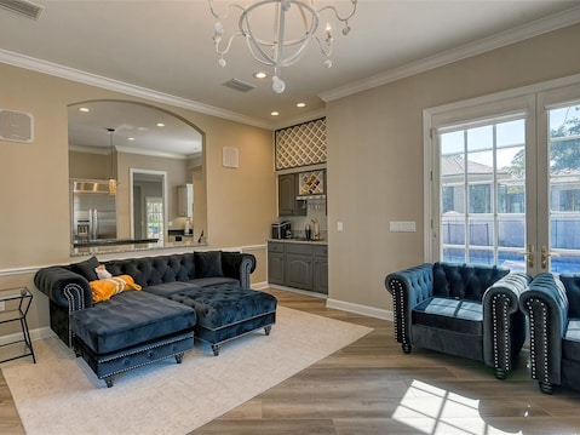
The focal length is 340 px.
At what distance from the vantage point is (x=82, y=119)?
562 centimetres

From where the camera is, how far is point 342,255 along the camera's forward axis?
4824 mm

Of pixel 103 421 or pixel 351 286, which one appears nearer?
pixel 103 421

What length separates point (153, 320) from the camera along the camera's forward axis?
2.71 metres

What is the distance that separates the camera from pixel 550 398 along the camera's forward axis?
254cm

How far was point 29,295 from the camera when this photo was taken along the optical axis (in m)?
2.91

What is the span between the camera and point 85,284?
301 centimetres

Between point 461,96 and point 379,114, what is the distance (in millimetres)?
930

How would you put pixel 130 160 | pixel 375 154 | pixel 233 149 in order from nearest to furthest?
1. pixel 375 154
2. pixel 233 149
3. pixel 130 160

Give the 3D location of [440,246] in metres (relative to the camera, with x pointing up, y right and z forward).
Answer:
(-0.33, 1.68, 3.98)

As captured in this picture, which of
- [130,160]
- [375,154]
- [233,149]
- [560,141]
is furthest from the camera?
[130,160]

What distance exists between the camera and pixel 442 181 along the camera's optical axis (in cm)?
398

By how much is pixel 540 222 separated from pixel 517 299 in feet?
3.49

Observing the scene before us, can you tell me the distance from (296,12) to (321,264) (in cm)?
361

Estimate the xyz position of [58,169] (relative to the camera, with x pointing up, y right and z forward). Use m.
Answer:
(0.56, -2.67, 3.66)

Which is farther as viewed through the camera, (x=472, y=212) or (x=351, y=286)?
(x=351, y=286)

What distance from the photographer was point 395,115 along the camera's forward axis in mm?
4274

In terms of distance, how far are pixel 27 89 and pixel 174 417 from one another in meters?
3.65

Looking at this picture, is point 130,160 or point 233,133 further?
point 130,160

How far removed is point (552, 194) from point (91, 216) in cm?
778

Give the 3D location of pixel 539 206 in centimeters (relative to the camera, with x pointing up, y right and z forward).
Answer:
(10, 229, 334)

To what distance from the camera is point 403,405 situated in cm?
240

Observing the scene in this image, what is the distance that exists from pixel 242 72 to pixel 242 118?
178 cm
